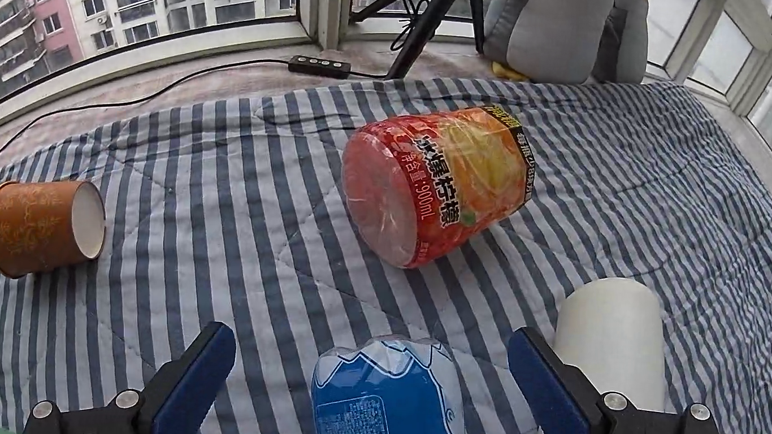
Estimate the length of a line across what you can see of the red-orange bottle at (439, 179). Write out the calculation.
Real size ≈ 7.2 cm
Edge pixels: (422, 113), (457, 247)
Size in the image = √((457 − 422)² + (247 − 113)²) = 138 px
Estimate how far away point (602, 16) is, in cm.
31.9
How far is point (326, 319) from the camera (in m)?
0.19
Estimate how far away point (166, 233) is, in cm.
20.5
